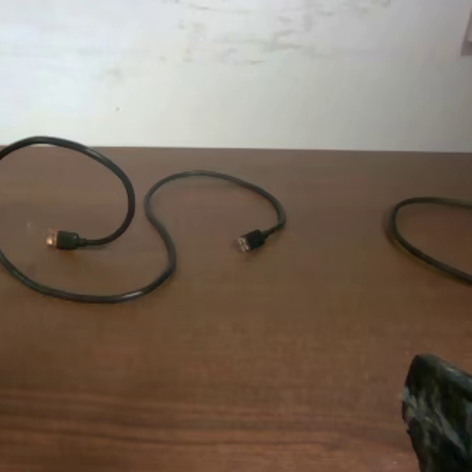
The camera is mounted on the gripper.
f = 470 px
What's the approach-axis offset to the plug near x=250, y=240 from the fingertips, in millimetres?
The forward distance from the fingertips along the approach axis to the plug near x=250, y=240 is 304 millimetres.
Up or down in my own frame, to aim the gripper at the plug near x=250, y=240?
For pointing at the plug near x=250, y=240, the required vertical shift in the gripper's own frame is down.
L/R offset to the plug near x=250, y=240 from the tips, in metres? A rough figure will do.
The side offset from the fingertips to the plug near x=250, y=240 works out to 0.06 metres to the right.
